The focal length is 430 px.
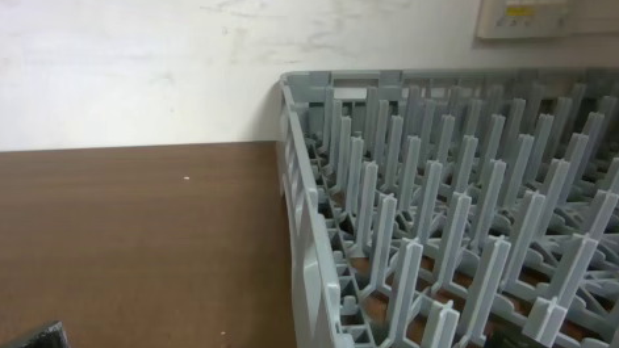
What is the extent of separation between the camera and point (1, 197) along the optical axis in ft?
1.514

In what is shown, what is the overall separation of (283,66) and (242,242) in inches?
10.74

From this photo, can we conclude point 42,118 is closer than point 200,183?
No

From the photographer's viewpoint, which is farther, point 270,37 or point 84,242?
point 270,37

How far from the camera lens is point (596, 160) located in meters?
0.567

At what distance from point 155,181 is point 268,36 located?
9.35 inches

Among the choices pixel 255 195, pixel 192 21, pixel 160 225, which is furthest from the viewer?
pixel 192 21

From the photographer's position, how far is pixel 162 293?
0.341m

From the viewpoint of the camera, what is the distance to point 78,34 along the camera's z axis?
0.519m

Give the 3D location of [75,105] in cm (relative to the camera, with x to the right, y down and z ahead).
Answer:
(-32.0, -9.4, 55.7)

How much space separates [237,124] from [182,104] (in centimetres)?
8.1

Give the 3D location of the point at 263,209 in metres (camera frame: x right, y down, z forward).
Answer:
(-0.051, 0.039, 0.461)

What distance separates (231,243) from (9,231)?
0.230m

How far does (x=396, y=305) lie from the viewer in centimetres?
28.2

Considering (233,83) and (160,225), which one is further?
(233,83)

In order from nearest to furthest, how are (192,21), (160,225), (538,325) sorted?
1. (538,325)
2. (160,225)
3. (192,21)

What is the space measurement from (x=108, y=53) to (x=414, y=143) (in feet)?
1.311

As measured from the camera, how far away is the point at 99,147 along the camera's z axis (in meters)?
0.589

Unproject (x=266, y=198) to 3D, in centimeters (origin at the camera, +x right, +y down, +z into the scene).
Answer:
(-5.0, 2.8, 48.1)

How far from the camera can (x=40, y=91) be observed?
0.541 metres

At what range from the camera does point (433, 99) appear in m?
0.602

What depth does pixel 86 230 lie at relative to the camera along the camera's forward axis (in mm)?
412
